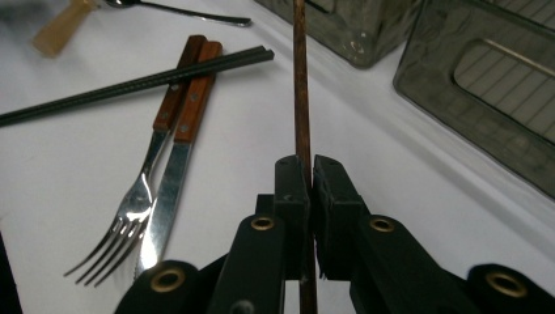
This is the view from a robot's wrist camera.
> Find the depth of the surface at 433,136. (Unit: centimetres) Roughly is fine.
18 cm
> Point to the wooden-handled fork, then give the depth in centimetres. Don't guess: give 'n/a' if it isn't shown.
140,196, 18 cm
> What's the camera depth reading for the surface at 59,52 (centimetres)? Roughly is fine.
27 cm
